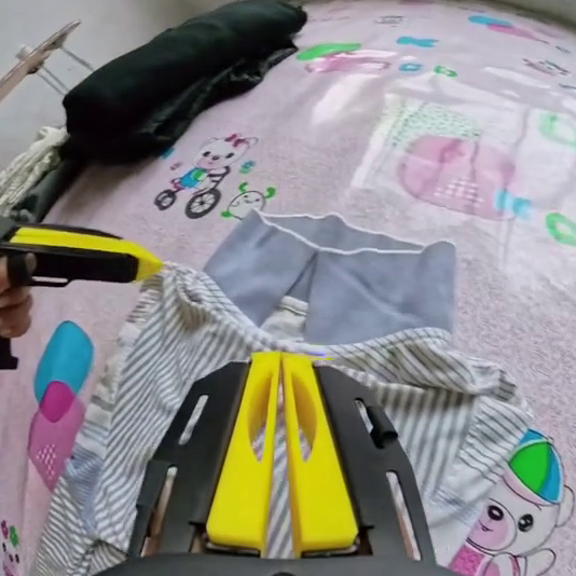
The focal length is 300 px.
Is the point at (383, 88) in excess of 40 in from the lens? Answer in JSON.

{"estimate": false}

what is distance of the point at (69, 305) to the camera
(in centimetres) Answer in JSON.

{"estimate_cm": 38.4}

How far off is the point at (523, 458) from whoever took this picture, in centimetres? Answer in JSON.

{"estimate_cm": 15.1}

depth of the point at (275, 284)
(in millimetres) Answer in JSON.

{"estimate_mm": 263}

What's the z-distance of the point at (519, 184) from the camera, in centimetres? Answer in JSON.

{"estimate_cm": 26.8}

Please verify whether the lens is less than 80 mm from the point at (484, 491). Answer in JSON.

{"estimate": false}

